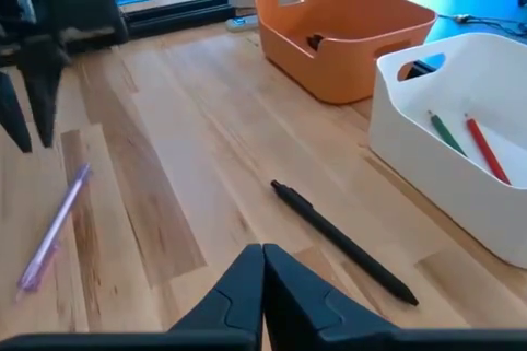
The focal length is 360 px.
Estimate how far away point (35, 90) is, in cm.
27.0
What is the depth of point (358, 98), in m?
0.40
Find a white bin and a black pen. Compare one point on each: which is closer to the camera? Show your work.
White bin: pixel (501, 81), depth ≈ 33.2 cm
Black pen: pixel (294, 200), depth ≈ 29.3 cm
Compare the depths: 29.3 < 33.2
Answer: black pen
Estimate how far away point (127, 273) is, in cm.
25.6
